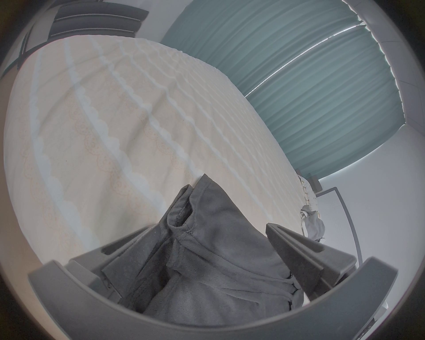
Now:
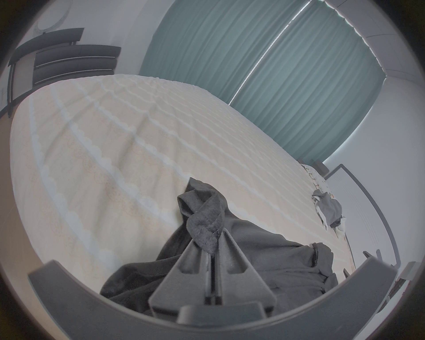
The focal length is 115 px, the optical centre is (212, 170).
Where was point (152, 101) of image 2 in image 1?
[172, 77]
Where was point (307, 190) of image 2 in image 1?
[297, 203]
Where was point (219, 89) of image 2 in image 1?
[239, 79]
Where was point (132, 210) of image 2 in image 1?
[138, 207]
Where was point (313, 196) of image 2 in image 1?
[302, 211]
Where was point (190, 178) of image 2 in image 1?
[204, 176]
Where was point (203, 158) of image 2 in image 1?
[216, 155]
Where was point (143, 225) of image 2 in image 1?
[149, 225]
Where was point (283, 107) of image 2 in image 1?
[297, 115]
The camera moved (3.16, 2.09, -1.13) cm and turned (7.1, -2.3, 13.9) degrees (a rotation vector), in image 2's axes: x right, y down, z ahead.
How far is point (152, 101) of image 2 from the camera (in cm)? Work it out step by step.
In image 1: (172, 77)
Lens distortion: too large to triangulate
Depth ≈ 29.9 cm
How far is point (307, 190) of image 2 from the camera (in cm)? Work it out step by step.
In image 1: (297, 203)
Lens distortion: too large to triangulate
Depth ≈ 61.8 cm
